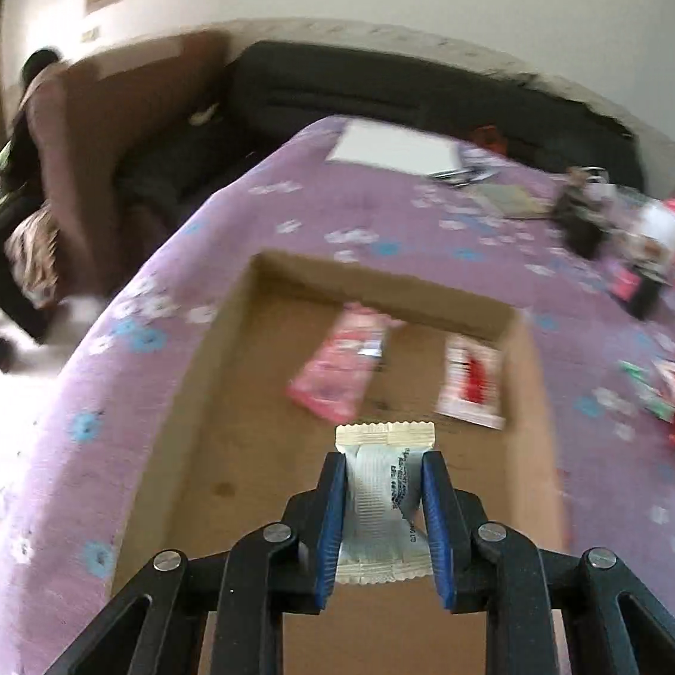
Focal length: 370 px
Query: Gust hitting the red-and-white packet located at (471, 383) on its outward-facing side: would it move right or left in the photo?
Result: left
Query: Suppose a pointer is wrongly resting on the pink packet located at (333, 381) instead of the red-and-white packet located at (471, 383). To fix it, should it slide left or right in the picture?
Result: right
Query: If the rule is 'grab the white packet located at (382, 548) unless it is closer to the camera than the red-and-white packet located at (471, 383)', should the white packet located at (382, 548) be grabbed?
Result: no
